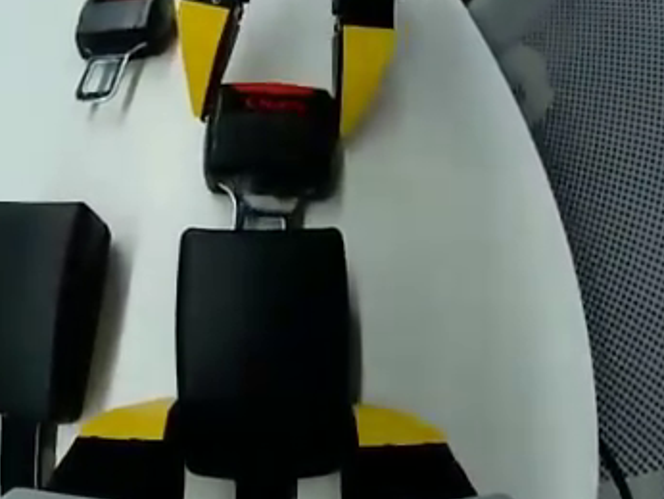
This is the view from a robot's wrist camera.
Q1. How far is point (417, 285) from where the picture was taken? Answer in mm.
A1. 159 mm

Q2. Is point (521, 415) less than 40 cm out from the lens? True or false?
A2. true

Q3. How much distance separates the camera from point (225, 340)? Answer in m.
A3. 0.109 m

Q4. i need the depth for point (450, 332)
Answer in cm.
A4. 15.3 cm

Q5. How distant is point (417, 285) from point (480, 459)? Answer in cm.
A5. 7.5 cm

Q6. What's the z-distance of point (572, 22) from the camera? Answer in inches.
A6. 7.6 in

